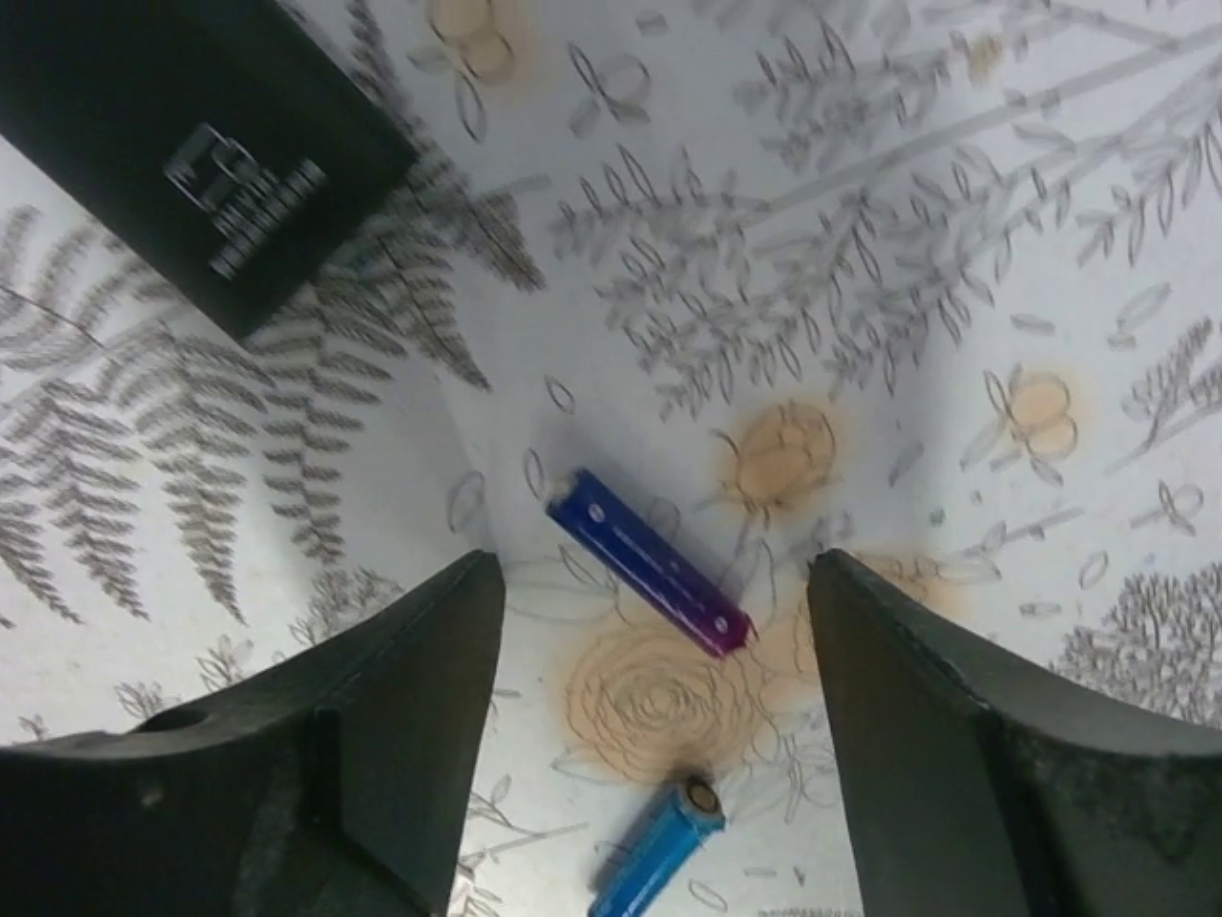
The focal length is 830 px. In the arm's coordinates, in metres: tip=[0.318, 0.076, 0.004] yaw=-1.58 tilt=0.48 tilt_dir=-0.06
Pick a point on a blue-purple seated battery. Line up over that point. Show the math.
Blue-purple seated battery: at (587, 507)
Going straight down, the gripper lands at: (654, 569)
Error right in the image ≈ -0.011 m
Error up in the image ≈ 0.013 m
Image right, in the arm's axes = (cos(yaw), sin(yaw)) = (cos(-1.58), sin(-1.58)) = (-0.009, -1.000)
Image up, in the arm's axes = (-sin(yaw), cos(yaw)) = (1.000, -0.009)
Move = error right * image right + error up * image up = -0.011 * (-0.009, -1.000) + 0.013 * (1.000, -0.009) = (0.013, 0.011) m
Target = tip + move = (0.318, 0.076) + (0.013, 0.011) = (0.331, 0.087) m
Length of the move = sqrt(0.013^2 + 0.011^2) = 0.017 m
Lined up already (within 0.02 m)? 0.017 < 0.02, so yes
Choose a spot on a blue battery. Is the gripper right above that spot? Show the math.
Blue battery: at (688, 820)
Going straight down, the gripper lands at: (654, 569)
Error right in the image ≈ 0.007 m
Error up in the image ≈ -0.056 m
Image right, in the arm's axes = (cos(yaw), sin(yaw)) = (cos(-1.58), sin(-1.58)) = (-0.009, -1.000)
Image up, in the arm's axes = (-sin(yaw), cos(yaw)) = (1.000, -0.009)
Move = error right * image right + error up * image up = 0.007 * (-0.009, -1.000) + (-0.056) * (1.000, -0.009) = (-0.056, -0.006) m
Target = tip + move = (0.318, 0.076) + (-0.056, -0.006) = (0.262, 0.070) m
Length of the move = sqrt((-0.056)^2 + (-0.006)^2) = 0.056 m
Lined up (within 0.02 m)? 0.056 >= 0.02, so no
